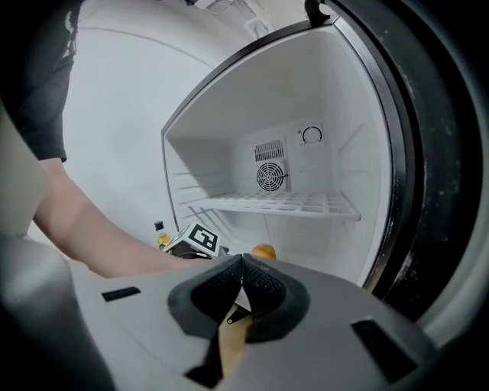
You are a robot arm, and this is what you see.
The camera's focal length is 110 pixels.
Determine the physical width of the fan grille. (in cm) Just the number.
Answer: 7.6
At what distance from the camera does the fan grille appear in cm? Just the number.
Answer: 29.9
